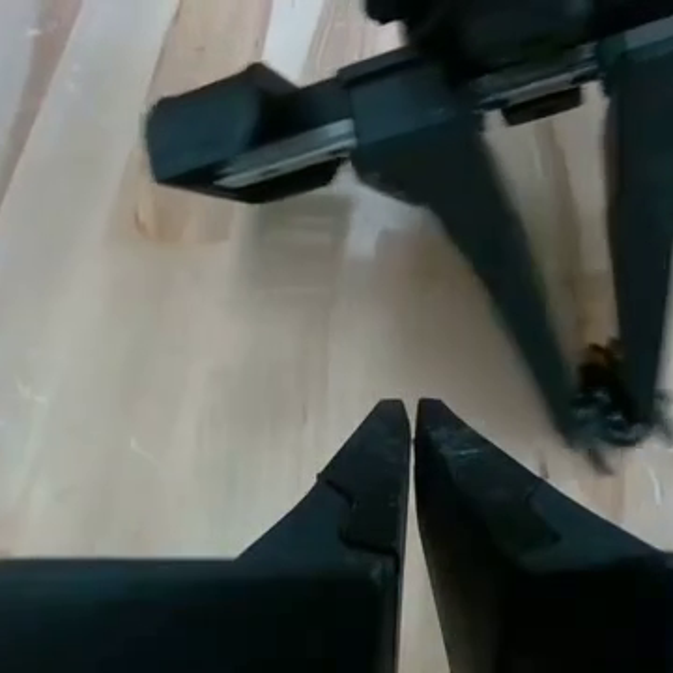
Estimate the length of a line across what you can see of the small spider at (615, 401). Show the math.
True size ≈ 2.6 cm
Endpoints: (588, 348), (636, 443)
Size in pixels = √((636 − 588)² + (443 − 348)²) = 106 px
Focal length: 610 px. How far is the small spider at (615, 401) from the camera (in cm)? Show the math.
Distance from the camera = focal length × true size / size in pixels = 610 × 2.6 / 106 = 15.0 cm
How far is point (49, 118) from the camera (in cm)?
22.8
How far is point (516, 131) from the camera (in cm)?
19.2
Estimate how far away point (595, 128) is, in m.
0.188
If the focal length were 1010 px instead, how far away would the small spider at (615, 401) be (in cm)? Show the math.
Distance from the camera = focal length × true size / size in pixels = 1010 × 2.6 / 106 = 24.8 cm
